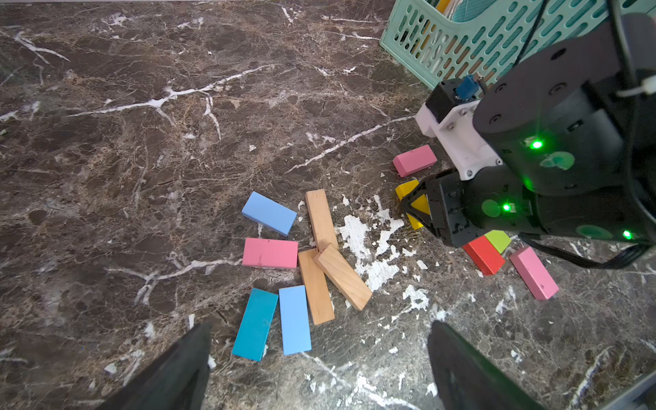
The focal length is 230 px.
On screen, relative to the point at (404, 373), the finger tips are higher.
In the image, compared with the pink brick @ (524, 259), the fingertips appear lower.
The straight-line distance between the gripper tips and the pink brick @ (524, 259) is 356 mm.
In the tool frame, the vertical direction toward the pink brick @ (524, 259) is down.
